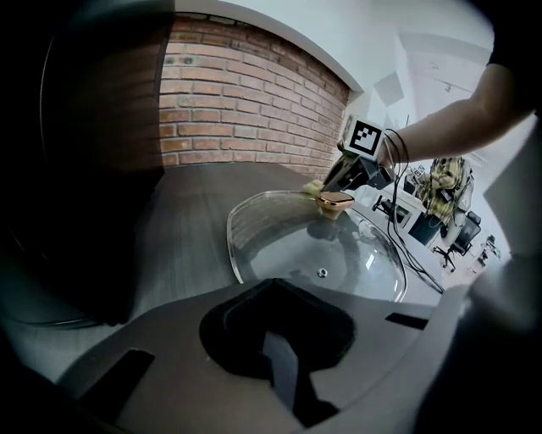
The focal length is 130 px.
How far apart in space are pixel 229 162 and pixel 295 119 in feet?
1.49

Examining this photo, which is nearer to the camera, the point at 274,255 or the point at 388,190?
the point at 274,255

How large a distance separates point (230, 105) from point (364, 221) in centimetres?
65.6

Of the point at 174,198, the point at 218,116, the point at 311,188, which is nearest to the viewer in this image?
the point at 174,198

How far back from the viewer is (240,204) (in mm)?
233

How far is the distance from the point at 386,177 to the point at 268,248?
29.5 cm

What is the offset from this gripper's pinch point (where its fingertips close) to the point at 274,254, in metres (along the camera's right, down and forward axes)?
(-0.005, -0.004, 0.046)

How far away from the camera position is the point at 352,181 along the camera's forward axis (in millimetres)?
268

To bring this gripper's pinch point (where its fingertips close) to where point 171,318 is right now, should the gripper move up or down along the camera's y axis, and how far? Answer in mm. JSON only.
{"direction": "down", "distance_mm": 38}

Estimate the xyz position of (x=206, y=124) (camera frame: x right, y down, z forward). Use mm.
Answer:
(-276, -383, 433)

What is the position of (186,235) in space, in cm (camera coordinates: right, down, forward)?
(-12.2, 2.8, 16.2)

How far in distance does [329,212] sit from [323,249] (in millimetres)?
54

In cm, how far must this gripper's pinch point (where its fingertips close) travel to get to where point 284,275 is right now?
3.4

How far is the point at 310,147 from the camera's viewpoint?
0.80m

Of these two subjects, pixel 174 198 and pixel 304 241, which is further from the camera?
pixel 174 198

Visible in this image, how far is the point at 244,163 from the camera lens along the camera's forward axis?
0.60 m

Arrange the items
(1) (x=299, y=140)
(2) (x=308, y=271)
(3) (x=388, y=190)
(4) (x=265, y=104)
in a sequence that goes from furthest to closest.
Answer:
(3) (x=388, y=190) > (1) (x=299, y=140) > (4) (x=265, y=104) > (2) (x=308, y=271)

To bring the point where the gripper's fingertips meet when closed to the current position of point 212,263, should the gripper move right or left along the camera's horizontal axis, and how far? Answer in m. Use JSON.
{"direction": "left", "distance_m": 0.077}

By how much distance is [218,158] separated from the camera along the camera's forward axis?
539 mm

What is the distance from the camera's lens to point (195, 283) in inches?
4.31

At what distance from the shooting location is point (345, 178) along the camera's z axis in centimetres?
24.9

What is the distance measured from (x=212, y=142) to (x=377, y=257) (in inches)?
26.22

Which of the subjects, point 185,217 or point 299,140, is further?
point 299,140

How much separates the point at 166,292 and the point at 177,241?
75mm

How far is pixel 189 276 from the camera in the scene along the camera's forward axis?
11.4 cm

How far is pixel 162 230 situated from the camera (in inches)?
6.23

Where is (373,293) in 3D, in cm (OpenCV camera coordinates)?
(13.3, 10.4, 12.7)
